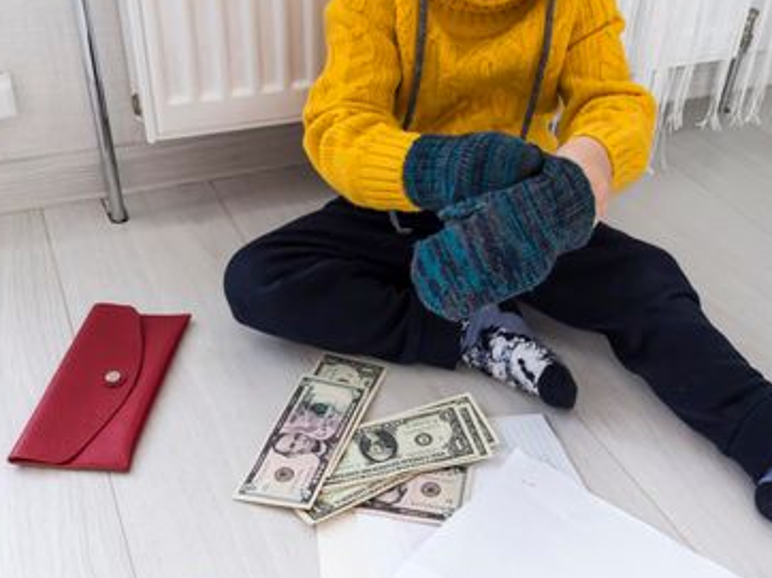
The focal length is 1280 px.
The white envelope at pixel (397,538) is at a depth of 944 millimetres.
The blue knitted mitten at pixel (504,242) appears at a camera distance of 914 millimetres.
The point at (163,495) appears at a camera distance of 972 millimetres.
From where the picture was taken, the red leather wallet at pixel (101,391) is about 1043 millimetres away.
The depth of the point at (126,97) is 1271 millimetres.
The direct distance between the red leather wallet at pixel (101,391) and the white envelope at pixel (397,538) works out to 282 millimetres.
